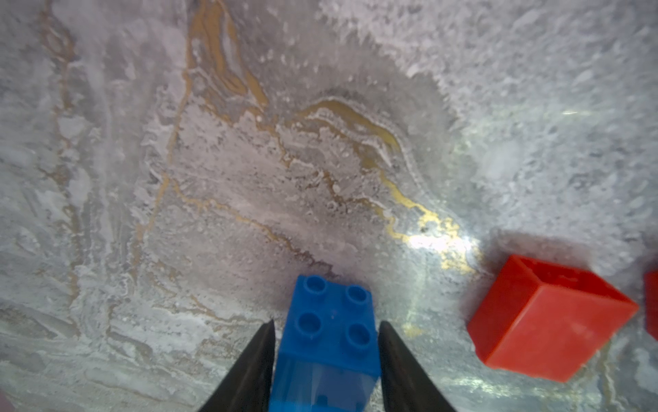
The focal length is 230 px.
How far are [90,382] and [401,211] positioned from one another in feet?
0.694

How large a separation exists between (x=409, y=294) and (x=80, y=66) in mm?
137

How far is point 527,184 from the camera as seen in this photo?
0.075m

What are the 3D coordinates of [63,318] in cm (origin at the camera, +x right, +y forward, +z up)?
(-13.8, 12.1, -5.7)

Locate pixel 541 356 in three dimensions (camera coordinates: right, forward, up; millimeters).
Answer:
(78, 84, -52)

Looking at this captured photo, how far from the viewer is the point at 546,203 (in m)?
0.077

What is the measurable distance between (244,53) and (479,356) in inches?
5.14

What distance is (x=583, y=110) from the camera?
0.065 m

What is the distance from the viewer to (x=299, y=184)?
81 millimetres

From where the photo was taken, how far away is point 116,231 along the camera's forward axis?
0.316 ft

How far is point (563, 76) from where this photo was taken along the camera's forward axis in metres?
0.063

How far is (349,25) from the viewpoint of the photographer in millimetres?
62

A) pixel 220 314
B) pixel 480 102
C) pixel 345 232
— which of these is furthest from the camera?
pixel 220 314

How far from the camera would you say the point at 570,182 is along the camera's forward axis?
0.241 feet

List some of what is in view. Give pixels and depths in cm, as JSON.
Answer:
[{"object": "small blue brick", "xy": [331, 321], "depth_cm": 8.1}]

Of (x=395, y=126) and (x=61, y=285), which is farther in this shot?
(x=61, y=285)

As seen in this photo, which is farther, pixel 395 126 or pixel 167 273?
pixel 167 273
